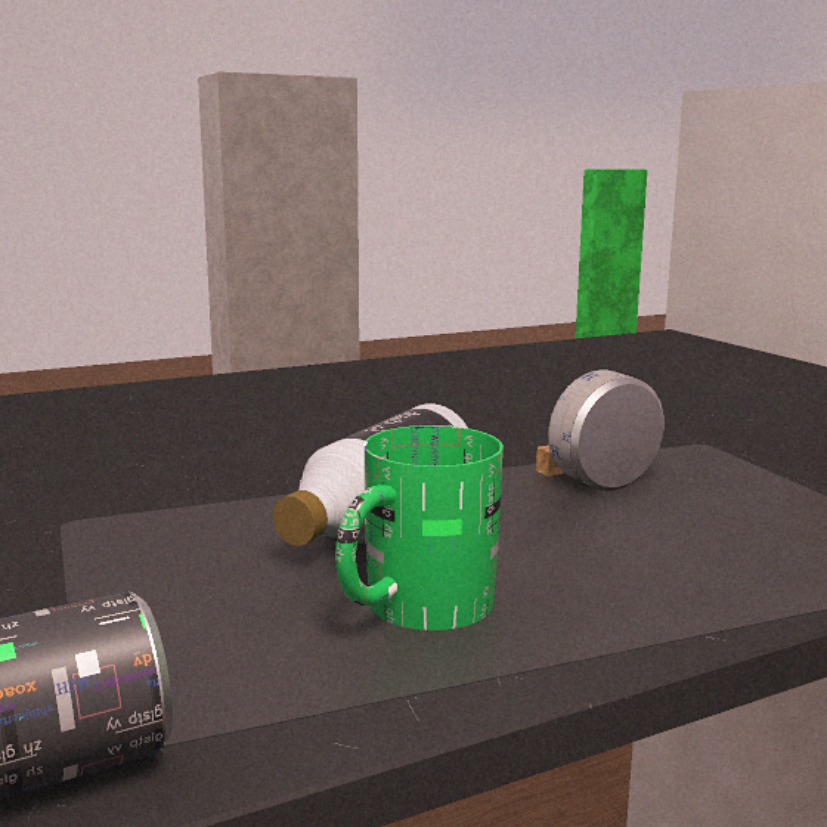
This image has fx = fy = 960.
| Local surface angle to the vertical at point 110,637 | 58 deg |
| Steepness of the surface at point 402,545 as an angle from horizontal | 89 deg |
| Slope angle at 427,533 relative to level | 89 deg |
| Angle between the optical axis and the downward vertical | 75 deg |
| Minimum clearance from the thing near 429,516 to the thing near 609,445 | 15.4 centimeters |
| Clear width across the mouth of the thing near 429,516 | 7.1 centimeters |
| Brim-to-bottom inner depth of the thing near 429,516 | 8.6 centimeters |
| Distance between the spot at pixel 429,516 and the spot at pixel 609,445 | 24.9 centimeters |
